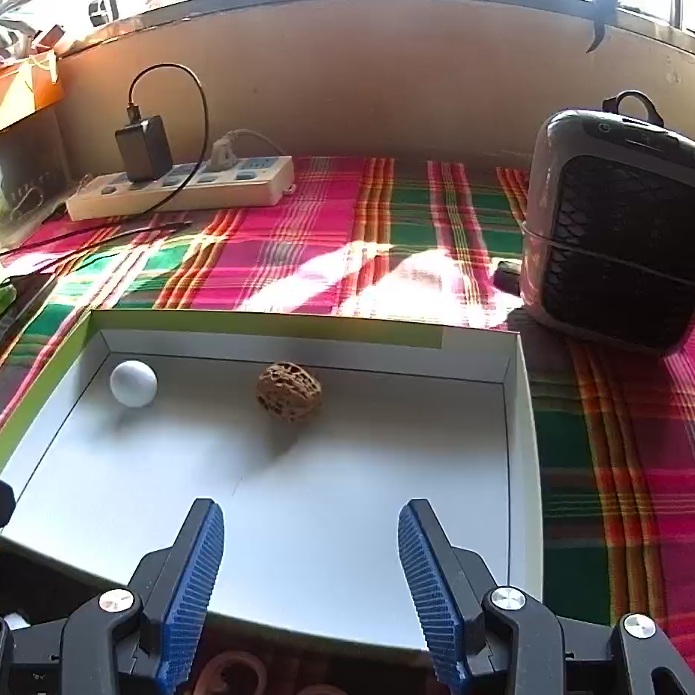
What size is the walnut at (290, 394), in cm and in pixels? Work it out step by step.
Physical span ≈ 2.9 cm
Endpoints: (262, 371), (313, 412)
Span in the image = √((313 - 262)² + (412 - 371)²) = 65 px
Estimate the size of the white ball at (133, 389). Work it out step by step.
Physical span ≈ 2.5 cm
Endpoints: (133, 360), (133, 407)
Span in the image = 407 - 360 = 47 px
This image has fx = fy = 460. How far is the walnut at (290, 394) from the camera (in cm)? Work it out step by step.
Depth = focal length · physical span / span in the image = 460 · 2.9 / 65 = 20.5 cm
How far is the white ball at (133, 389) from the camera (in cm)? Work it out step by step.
Depth = focal length · physical span / span in the image = 460 · 2.5 / 47 = 24.5 cm
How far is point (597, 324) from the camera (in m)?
0.221
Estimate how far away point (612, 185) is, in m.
0.170
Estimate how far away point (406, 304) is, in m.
0.280
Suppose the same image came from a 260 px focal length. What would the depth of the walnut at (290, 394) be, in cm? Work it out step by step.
Depth = focal length · physical span / span in the image = 260 · 2.9 / 65 = 11.6 cm
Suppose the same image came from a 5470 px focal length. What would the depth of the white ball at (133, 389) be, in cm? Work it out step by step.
Depth = focal length · physical span / span in the image = 5470 · 2.5 / 47 = 291.0 cm
